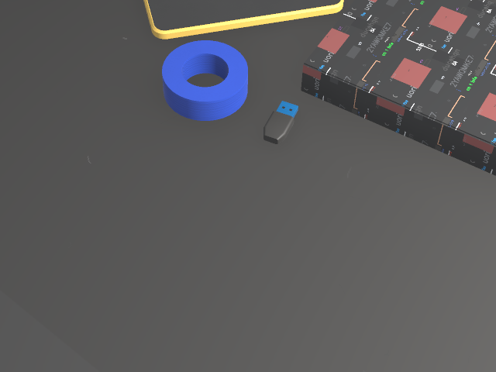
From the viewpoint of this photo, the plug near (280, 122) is 63.9 centimetres away.
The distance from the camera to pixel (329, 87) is 65.1 centimetres.
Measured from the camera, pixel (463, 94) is 63.3 centimetres away.
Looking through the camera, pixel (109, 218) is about 59.8 centimetres away.
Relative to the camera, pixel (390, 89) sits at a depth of 63.5 centimetres.
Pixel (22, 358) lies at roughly 53.7 centimetres from the camera.
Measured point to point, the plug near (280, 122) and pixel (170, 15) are 12.9 centimetres apart.
